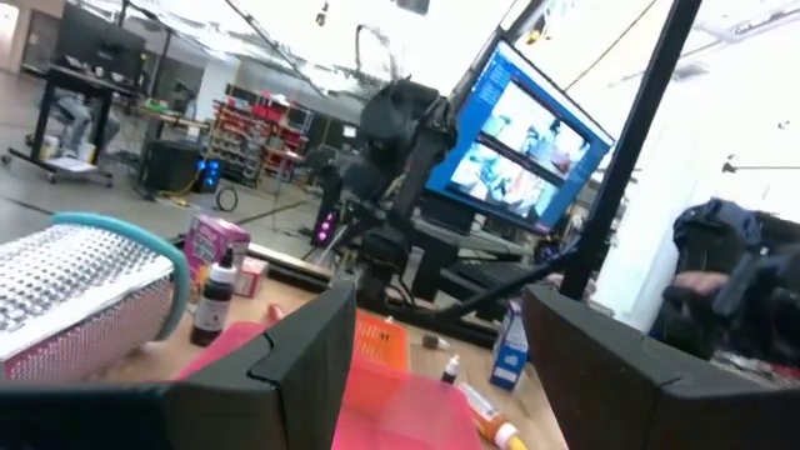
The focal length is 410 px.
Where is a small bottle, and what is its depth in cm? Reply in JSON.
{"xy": [218, 288], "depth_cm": 44.8}
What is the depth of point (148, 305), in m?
0.372
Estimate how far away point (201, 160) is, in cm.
351.3
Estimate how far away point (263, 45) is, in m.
3.948
